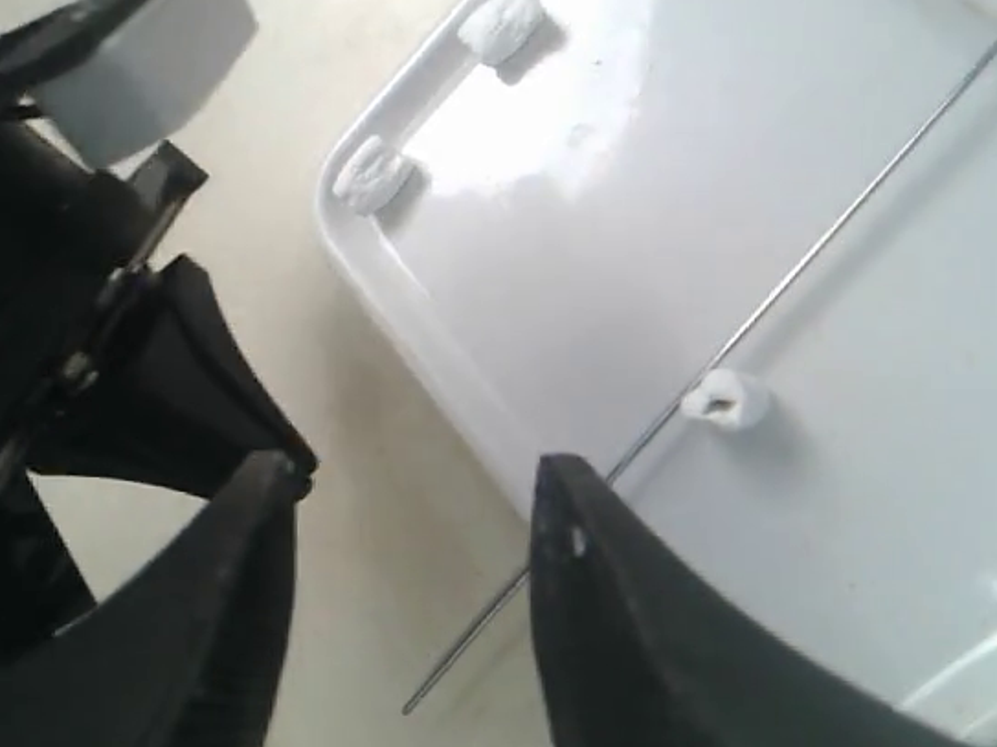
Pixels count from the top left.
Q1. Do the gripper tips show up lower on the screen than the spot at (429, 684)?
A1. no

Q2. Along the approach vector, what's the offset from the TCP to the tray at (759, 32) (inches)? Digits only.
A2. 7.1

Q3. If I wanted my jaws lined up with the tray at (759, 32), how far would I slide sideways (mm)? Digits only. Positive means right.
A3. 105

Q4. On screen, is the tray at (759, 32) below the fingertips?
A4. no

